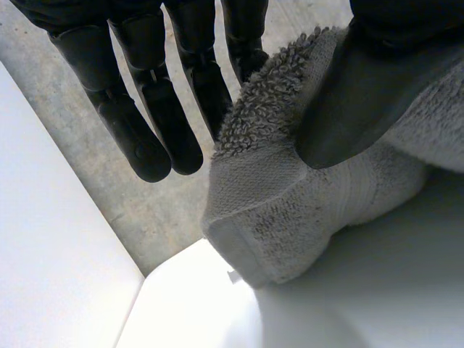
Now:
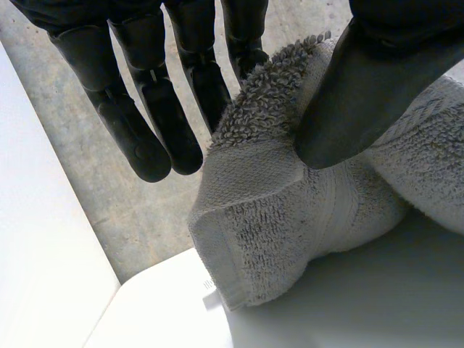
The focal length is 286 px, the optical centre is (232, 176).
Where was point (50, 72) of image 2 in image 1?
[45, 72]
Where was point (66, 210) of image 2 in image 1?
[81, 209]
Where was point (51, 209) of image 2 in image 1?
[67, 210]
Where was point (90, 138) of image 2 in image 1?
[95, 134]
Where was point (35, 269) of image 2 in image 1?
[60, 269]
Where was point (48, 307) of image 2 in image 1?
[78, 304]
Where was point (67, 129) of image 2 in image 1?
[70, 129]
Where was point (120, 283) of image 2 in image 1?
[144, 276]
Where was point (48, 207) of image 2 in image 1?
[63, 208]
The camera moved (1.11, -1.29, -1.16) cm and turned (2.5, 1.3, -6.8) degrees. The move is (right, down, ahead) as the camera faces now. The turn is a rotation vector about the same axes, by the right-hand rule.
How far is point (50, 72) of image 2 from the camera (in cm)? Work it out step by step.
Match in image 1: (45, 72)
Lens distortion: small
With the camera's turn undone = (45, 72) rotated by (-2.5, -1.3, 6.8) degrees = (52, 63)
Parallax in y = 63 − 72 = -9 px, too small to triangulate
Depth ≈ 57.5 cm
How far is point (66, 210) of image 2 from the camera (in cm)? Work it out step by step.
Match in image 1: (81, 209)
Lens distortion: small
With the camera's turn undone = (81, 209) rotated by (-2.5, -1.3, 6.8) degrees = (68, 203)
Parallax in y = 203 − 210 = -7 px, too small to triangulate
Depth ≈ 52.4 cm
